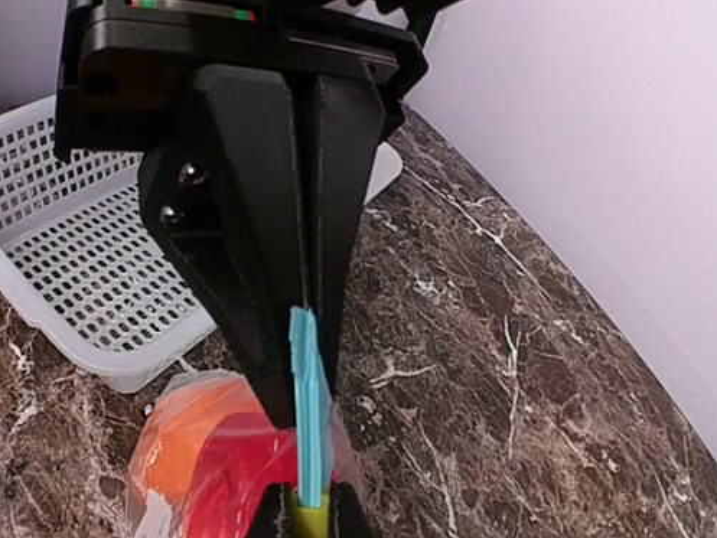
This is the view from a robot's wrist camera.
- farther target (the yellow zip slider at pixel [313, 528], pixel [437, 358]): pixel [437, 358]
- more remote of pixel [478, 46] and pixel [456, 338]: pixel [478, 46]
- range delta pixel [437, 232] minus pixel [430, 522]: 252 millimetres
- lens-to-pixel [134, 325] distance: 354 millimetres
- viewer distance to pixel [515, 82]: 676 millimetres
- direct distance pixel [437, 358]–the yellow zip slider at pixel [313, 528]: 366 millimetres
- Euclidean pixel [437, 232]–pixel [456, 338]: 155 millimetres
